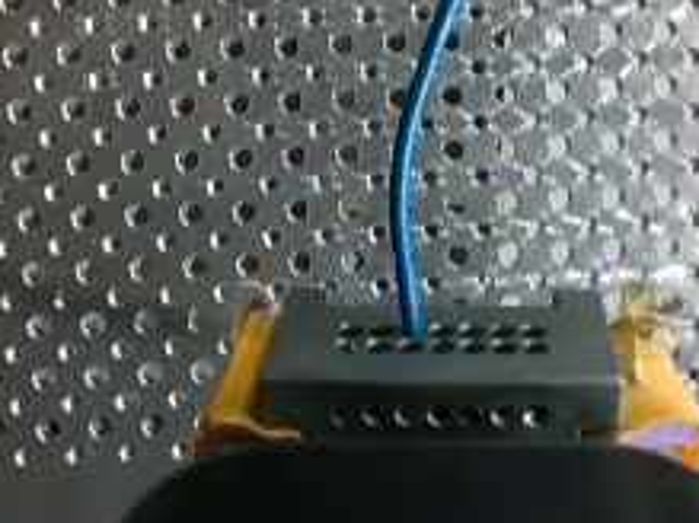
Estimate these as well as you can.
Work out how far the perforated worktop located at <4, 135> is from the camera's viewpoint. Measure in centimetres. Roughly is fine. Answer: 37 centimetres
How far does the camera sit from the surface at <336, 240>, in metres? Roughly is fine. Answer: 0.36 metres
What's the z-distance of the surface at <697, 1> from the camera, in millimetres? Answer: 350 millimetres
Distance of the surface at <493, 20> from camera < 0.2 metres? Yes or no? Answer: No
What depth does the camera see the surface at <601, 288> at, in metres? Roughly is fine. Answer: 0.36 metres
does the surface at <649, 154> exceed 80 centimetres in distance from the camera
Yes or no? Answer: No
